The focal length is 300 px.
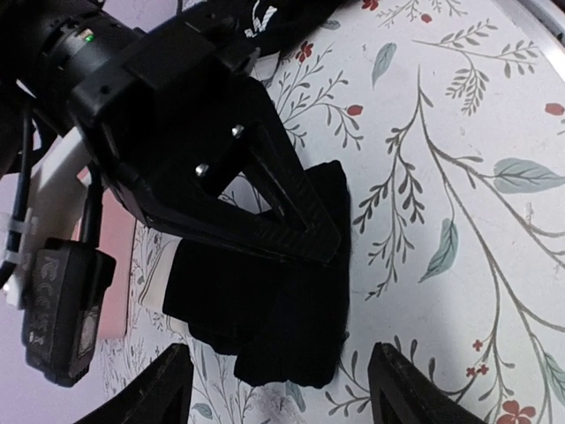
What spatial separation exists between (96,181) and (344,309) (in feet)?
0.404

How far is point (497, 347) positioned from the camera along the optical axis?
0.084 m

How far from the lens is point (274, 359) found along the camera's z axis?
129mm

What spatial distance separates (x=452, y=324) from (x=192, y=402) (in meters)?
0.221

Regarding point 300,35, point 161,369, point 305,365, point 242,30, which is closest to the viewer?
point 161,369

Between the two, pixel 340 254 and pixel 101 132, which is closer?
pixel 101 132

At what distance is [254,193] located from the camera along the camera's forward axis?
0.679 feet

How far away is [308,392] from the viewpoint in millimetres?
140

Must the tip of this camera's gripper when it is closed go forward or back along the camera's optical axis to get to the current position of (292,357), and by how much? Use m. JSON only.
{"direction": "forward", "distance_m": 0.033}

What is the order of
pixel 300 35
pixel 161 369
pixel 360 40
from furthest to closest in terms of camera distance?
pixel 300 35 → pixel 360 40 → pixel 161 369

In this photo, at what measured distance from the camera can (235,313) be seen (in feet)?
0.595

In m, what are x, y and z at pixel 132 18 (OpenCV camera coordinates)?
(-0.373, -0.478, 0.598)

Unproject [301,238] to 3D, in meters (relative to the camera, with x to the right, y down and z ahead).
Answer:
(0.008, 0.012, 0.119)

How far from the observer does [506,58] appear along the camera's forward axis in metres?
0.098

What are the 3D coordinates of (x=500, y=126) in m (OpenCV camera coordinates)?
(0.092, -0.034, 0.099)

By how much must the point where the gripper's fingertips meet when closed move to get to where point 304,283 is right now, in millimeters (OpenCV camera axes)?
(10, -19, 36)

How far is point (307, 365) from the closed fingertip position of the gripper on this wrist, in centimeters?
3.8

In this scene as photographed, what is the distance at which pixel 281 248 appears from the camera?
4.52 inches

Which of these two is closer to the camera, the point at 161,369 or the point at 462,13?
the point at 161,369

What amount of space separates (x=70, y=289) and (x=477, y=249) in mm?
146

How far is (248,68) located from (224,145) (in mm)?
32

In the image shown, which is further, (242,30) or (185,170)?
(242,30)

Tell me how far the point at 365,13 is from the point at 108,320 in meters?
0.439

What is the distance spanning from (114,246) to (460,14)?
433mm

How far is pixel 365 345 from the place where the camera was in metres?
0.125

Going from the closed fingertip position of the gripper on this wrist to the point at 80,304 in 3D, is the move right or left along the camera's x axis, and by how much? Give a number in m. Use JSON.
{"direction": "left", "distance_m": 0.065}

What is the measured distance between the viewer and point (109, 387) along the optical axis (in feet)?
1.370
